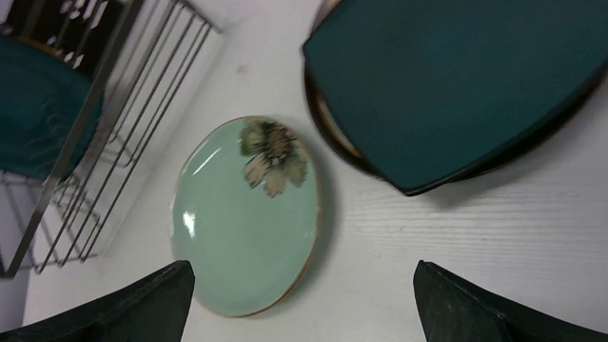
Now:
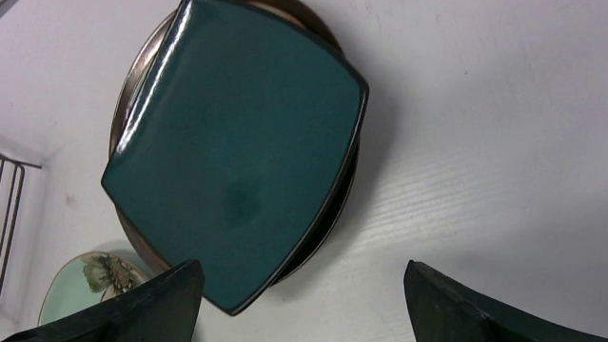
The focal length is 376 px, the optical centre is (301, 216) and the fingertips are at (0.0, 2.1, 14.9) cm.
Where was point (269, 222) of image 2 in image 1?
[478, 119]
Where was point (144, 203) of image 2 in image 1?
[340, 76]
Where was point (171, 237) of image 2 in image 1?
[359, 113]
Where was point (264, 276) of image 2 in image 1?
[451, 169]
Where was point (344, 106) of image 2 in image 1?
out of view
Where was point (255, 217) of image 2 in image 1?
[458, 112]
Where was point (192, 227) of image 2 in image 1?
[385, 108]
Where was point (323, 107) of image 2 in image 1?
out of view
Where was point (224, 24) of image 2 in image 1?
out of view
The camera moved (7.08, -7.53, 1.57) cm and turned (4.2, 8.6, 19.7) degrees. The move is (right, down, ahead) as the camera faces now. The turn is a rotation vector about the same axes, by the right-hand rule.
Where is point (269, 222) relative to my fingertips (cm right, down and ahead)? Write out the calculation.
In image 1: (478, 119)
Lens distortion: small
Without the rotation = (478, 119) rotated by (-4.2, -8.6, -19.7) degrees = (377, 111)
Disparity in y = 111 - 222 = -111 px
Pixels from centre = 111 - 216 = -105 px
Depth = (focal length · move down - pixels from centre · move ahead) / disparity = (376 · (-7.53) - (-105) · 1.57) / (-111) = (-2831.28 - (-164.85)) / (-111) = -2666.43 / (-111) = 24.0 cm
Right of the camera = (x - centre x) · depth / focal length = (269 - 301) · 24.0 / 376 = -2.0 cm
Down from the camera = (y - centre y) · depth / focal length = (222 - 216) · 24.0 / 376 = 0.4 cm
From the fingertips = (right, down, depth) - fingertips = (-2.0, 0.4, 24.0) - (0.0, 2.1, 14.9) = (-2.0, -1.7, 9.1) cm
Is that point where the fingertips would close? no
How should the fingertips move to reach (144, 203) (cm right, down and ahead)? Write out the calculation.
In image 1: (340, 76)
Lens distortion: small
Without the rotation = (340, 76) rotated by (-4.2, -8.6, -19.7) degrees = (240, 110)
Disparity in x = 240 - 144 = 96 px
Pixels from centre = 240 - 301 = -61 px
Depth = (focal length · move right - pixels from centre · move ahead) / disparity = (376 · 7.08 - (-61) · 1.57) / 96 = (2662.08 - (-95.77)) / 96 = 2757.85 / 96 = 28.7 cm
Right of the camera = (x - centre x) · depth / focal length = (144 - 301) · 28.7 / 376 = -12.0 cm
Down from the camera = (y - centre y) · depth / focal length = (203 - 216) · 28.7 / 376 = -1.0 cm
From the fingertips = (right, down, depth) - fingertips = (-12.0, -1.0, 28.7) - (0.0, 2.1, 14.9) = (-12.0, -3.1, 13.8) cm
Is that point where the fingertips would close? no
